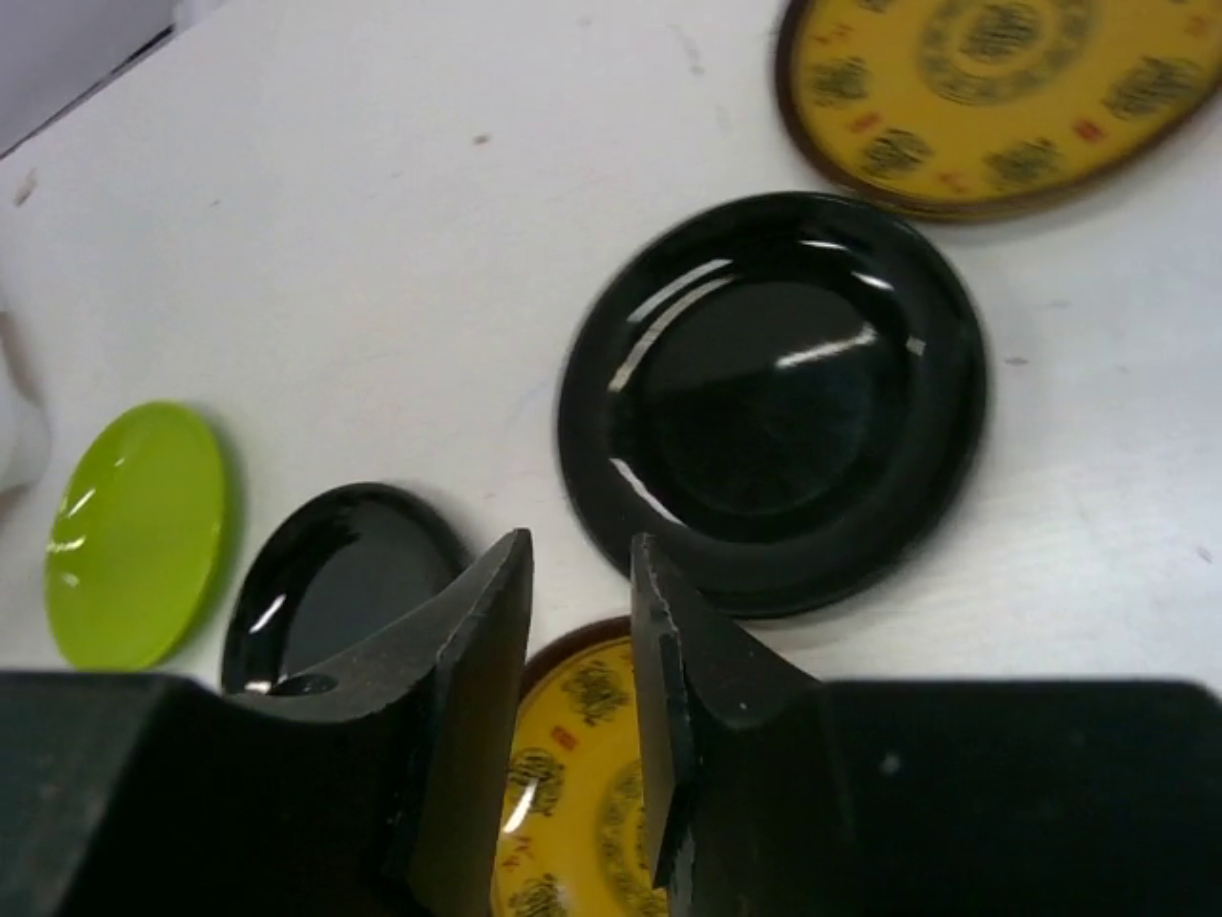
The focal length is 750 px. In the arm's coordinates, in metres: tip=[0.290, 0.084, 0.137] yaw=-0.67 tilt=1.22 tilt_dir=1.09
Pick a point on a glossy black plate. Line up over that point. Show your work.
Glossy black plate: pixel (774, 396)
Going straight down, the gripper lands at: (747, 606)
Error right in the picture ≈ 0.010 m
Error up in the picture ≈ 0.072 m
Picture right, in the arm's axes = (cos(yaw), sin(yaw)) = (cos(-0.67), sin(-0.67)) = (0.784, -0.621)
Picture up, in the arm's axes = (-sin(yaw), cos(yaw)) = (0.621, 0.784)
Move = error right × picture right + error up × picture up = 0.010 × (0.784, -0.621) + 0.072 × (0.621, 0.784) = (0.053, 0.050) m
Goal = tip + move = (0.290, 0.084) + (0.053, 0.050) = (0.343, 0.134) m
Distance to move = √(0.053² + 0.050²) = 0.073 m
Lined up to begin with (within 0.02 m)? 0.073 ≥ 0.02, so no
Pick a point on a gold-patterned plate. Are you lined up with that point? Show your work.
Gold-patterned plate: pixel (951, 109)
Going straight down, the gripper lands at: (747, 606)
Error right in the picture ≈ 0.079 m
Error up in the picture ≈ 0.167 m
Picture right, in the arm's axes = (cos(yaw), sin(yaw)) = (cos(-0.67), sin(-0.67)) = (0.784, -0.621)
Picture up, in the arm's axes = (-sin(yaw), cos(yaw)) = (0.621, 0.784)
Move = error right × picture right + error up × picture up = 0.079 × (0.784, -0.621) + 0.167 × (0.621, 0.784) = (0.166, 0.082) m
Goal = tip + move = (0.290, 0.084) + (0.166, 0.082) = (0.456, 0.166) m
Distance to move = √(0.166² + 0.082²) = 0.185 m
Lined up (within 0.02 m)? 0.185 ≥ 0.02, so no
